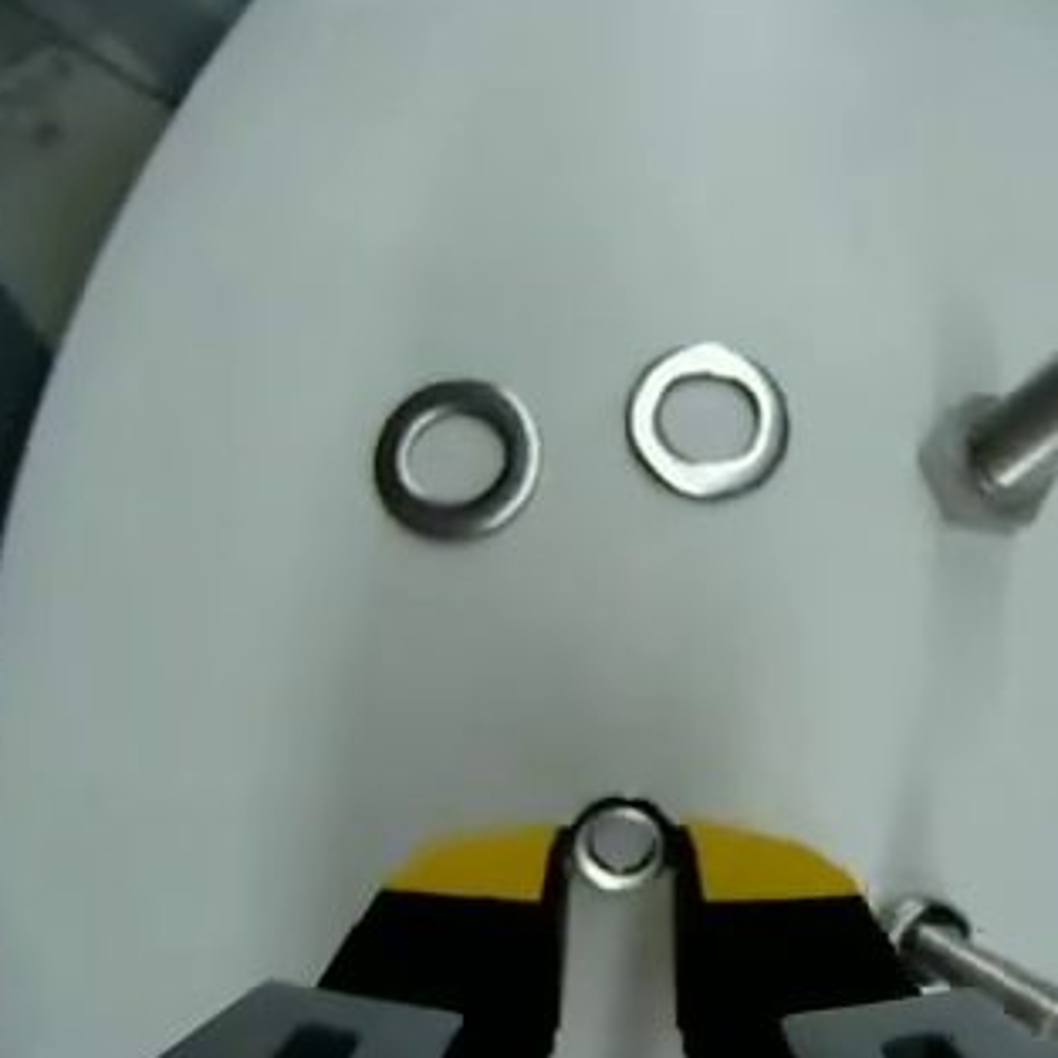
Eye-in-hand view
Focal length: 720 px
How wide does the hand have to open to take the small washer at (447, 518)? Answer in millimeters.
35 millimeters.

